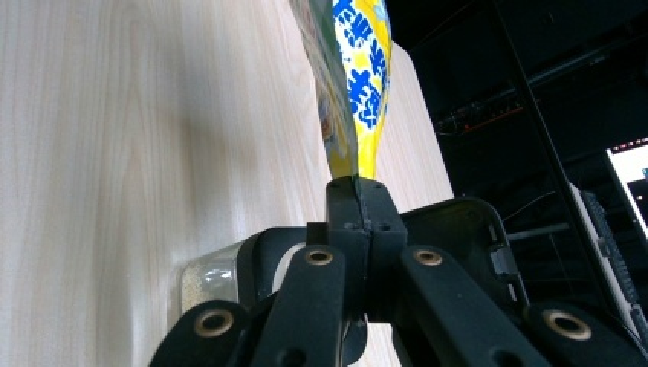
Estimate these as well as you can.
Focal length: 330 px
Estimate the distance between the camera and the jar located at [200, 283].
18.4 centimetres.
Estimate the distance between the camera and the point at [283, 182].
29.6 centimetres.
Estimate the distance between the camera and the point at [569, 45].
134.9 centimetres.
Estimate the distance between the camera and the point at [469, 263].
17.2 centimetres.
Estimate the distance between the camera and the point at [61, 16].
20.6 centimetres.
Estimate the distance between the camera and the point at [181, 309].
19.8 centimetres.
Could you estimate how far the point at [49, 297] is from the camera?
15.8 centimetres.
